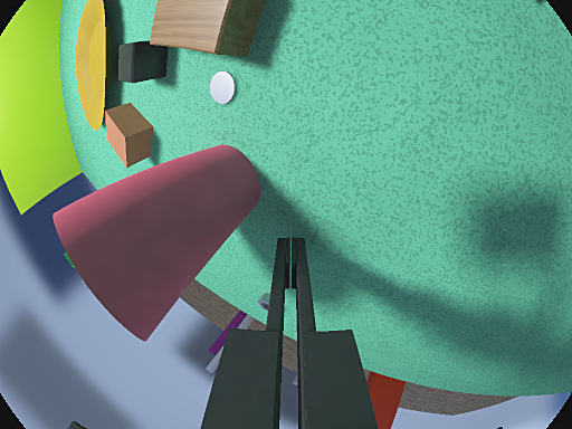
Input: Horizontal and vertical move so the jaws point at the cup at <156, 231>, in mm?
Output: left: 47 mm and up: 34 mm
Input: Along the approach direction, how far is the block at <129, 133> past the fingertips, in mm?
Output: around 26 mm
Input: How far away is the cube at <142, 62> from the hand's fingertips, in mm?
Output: around 157 mm
